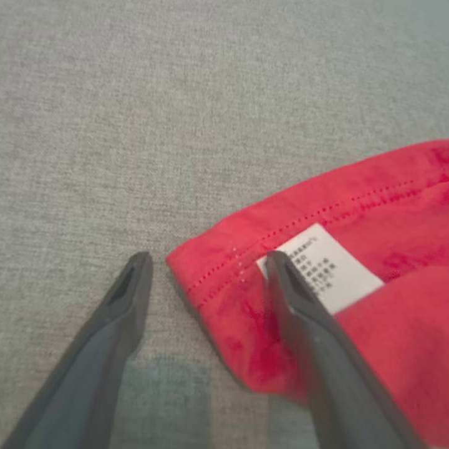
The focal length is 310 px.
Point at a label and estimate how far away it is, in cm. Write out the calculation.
Position in the image: (329, 269)
Endpoints: (301, 232), (358, 300)
Span in the image = sqrt((358 - 301)**2 + (300 - 232)**2) = 89 px
Real span ~ 2.9 cm
Depth = focal length * real span / span in the image = 310 * 2.9 / 89 = 10.1 cm
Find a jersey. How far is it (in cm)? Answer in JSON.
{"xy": [441, 325], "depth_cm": 8.7}
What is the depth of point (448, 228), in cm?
11.2
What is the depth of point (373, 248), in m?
0.108
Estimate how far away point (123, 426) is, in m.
0.082
